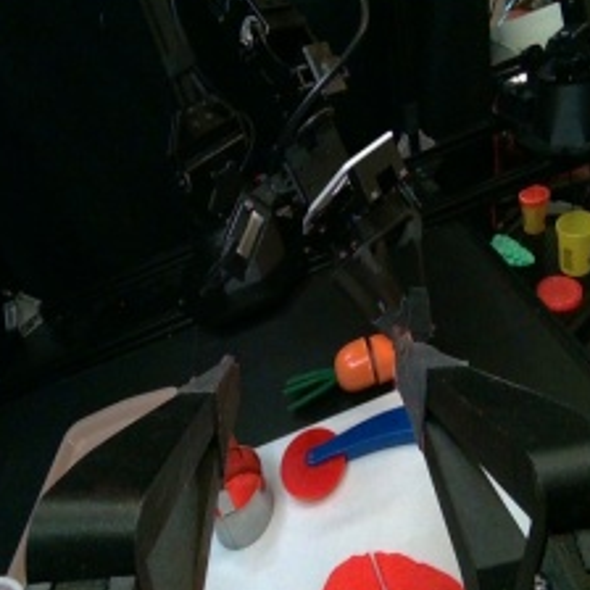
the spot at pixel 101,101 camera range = 67.8 cm
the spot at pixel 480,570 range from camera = 9.8 cm
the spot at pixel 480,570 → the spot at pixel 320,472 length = 27.5 cm
